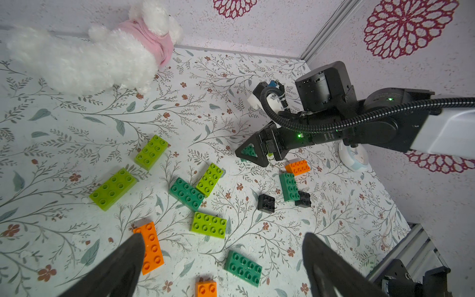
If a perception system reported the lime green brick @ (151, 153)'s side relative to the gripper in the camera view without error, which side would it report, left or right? Left
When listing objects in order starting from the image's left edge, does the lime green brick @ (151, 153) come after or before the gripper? Before
